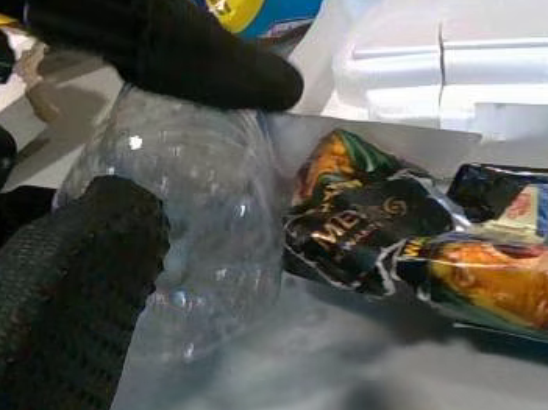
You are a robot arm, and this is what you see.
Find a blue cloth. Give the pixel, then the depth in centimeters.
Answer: There isn't a blue cloth in this view.
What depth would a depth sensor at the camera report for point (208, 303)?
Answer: About 15.5 cm.
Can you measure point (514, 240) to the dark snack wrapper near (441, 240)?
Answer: About 1.6 cm.
